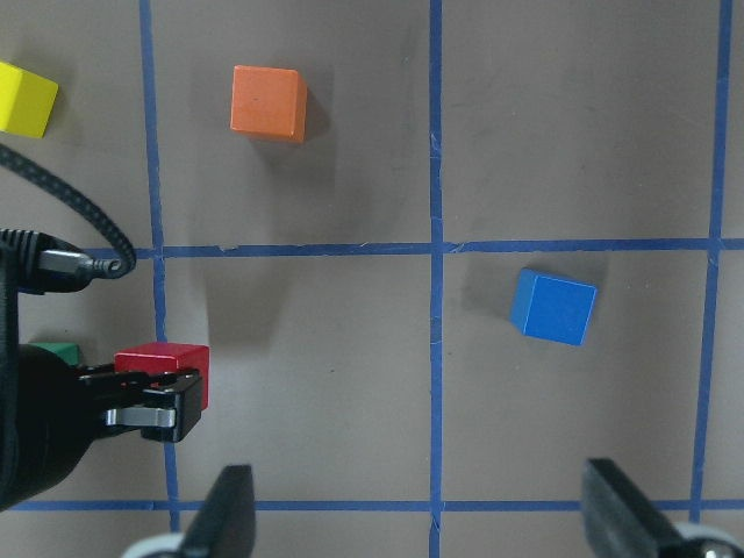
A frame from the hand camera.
> To get to the green block seen at (68, 349) in this view, which way must the blue block seen at (551, 308) slide, left or right?
[1] left
[2] right
[1]
> Seen from the wrist camera, is moving the blue block seen at (551, 308) toward the red block seen at (154, 357) a move to the right or to the left?
[1] right
[2] left
[2]
> Can you tell me whether moving the gripper 36 cm forward would leave its fingertips short of the red block seen at (154, 357)?
[1] No
[2] Yes
[1]
